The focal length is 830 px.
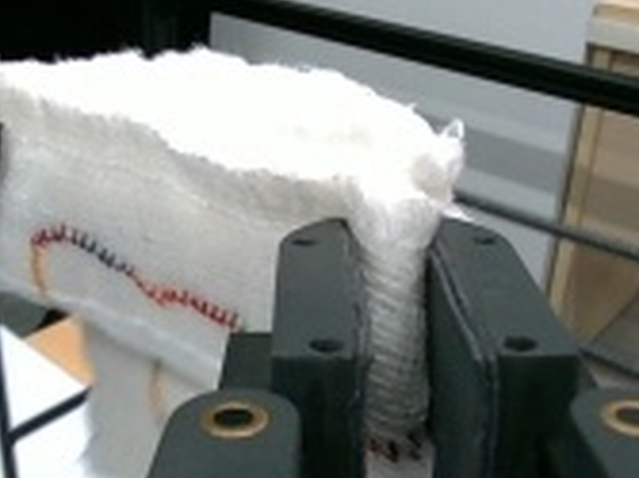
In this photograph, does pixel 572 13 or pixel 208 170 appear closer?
pixel 208 170

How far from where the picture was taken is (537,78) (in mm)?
1032

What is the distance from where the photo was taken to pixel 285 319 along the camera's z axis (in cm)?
8.2

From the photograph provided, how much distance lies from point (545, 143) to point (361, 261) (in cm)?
133.9

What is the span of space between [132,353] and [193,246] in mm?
26

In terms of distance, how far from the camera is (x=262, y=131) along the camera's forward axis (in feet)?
0.445

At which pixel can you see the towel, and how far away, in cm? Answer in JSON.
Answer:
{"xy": [216, 193], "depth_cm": 13.0}

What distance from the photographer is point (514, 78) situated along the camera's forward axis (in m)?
1.053

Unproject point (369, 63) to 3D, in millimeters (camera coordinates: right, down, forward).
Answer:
(92, -326, 1538)

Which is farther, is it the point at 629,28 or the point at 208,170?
the point at 629,28

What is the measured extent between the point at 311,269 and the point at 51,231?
85mm

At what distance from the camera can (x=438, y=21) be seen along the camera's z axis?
1.437 m

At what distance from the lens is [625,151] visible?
4.473 ft

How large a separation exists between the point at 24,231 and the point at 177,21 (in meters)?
1.400

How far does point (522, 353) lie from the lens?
0.246ft

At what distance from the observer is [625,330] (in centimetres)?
181.1

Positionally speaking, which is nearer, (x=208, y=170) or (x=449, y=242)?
(x=449, y=242)

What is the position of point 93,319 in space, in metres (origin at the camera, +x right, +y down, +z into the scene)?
(-0.042, 0.015, 0.154)
